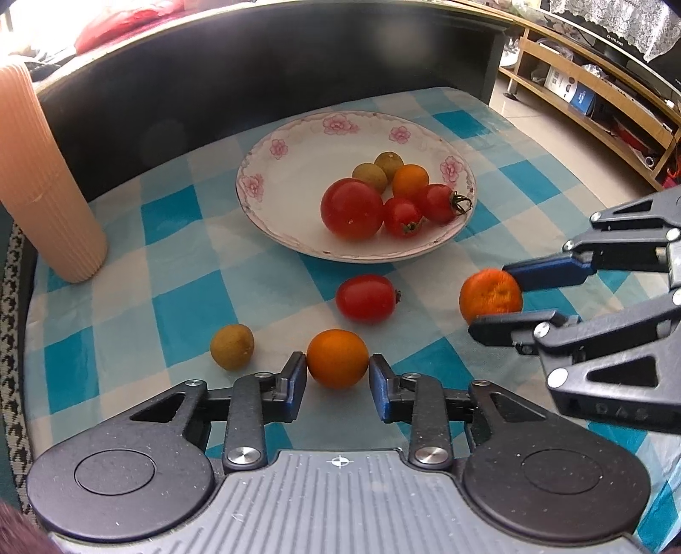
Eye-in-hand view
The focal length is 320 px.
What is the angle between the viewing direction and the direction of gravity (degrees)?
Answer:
33
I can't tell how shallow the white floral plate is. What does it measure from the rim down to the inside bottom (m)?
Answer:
0.028
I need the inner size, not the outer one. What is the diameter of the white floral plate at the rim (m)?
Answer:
0.177
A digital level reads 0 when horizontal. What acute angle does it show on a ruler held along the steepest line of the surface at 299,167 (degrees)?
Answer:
11
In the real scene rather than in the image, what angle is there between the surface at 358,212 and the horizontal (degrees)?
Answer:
48
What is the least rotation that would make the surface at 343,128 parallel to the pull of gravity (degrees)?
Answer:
46
